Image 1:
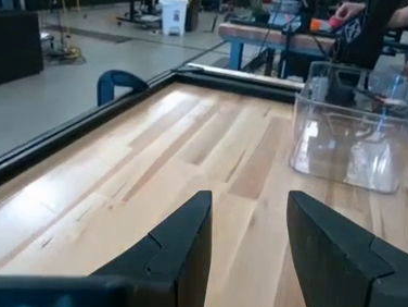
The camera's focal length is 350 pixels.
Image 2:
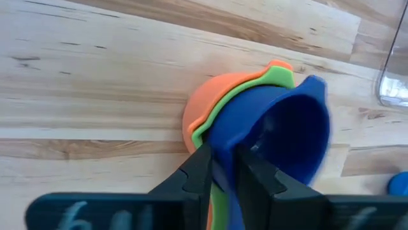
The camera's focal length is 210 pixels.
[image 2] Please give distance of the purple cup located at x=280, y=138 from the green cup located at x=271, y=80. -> approximately 5.6 centimeters
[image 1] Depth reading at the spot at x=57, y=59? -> approximately 379.6 centimeters
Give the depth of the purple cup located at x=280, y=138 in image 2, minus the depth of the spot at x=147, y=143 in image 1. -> -36.5 centimeters
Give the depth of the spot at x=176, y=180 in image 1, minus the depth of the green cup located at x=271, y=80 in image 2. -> 32.0 centimeters
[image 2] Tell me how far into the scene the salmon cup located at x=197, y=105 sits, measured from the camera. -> approximately 14.6 centimeters
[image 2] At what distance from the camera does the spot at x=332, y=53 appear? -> approximately 20.1 centimeters
